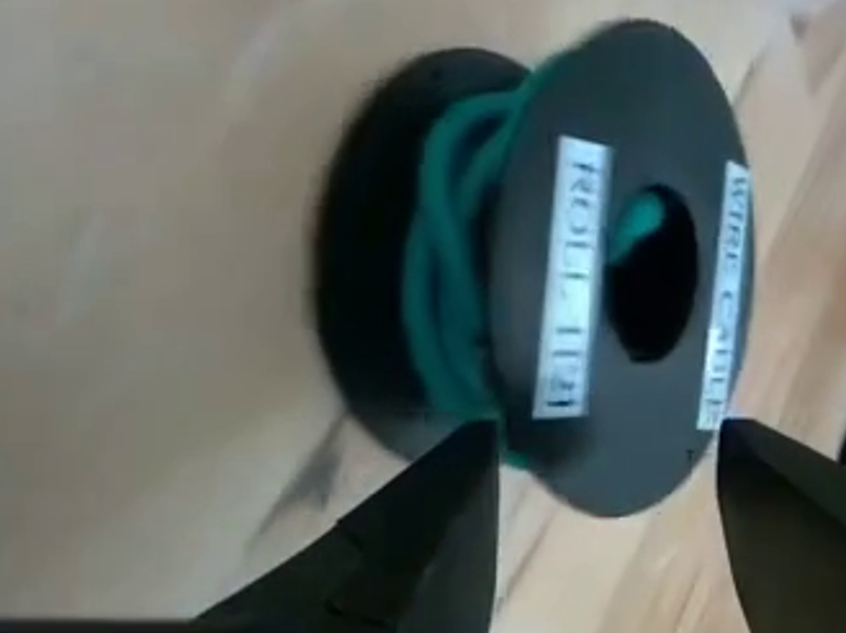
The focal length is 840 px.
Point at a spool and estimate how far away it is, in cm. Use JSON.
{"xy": [613, 325], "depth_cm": 11.0}
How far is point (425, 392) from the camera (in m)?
0.131
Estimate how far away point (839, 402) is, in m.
0.290
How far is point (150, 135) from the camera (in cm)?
9.6
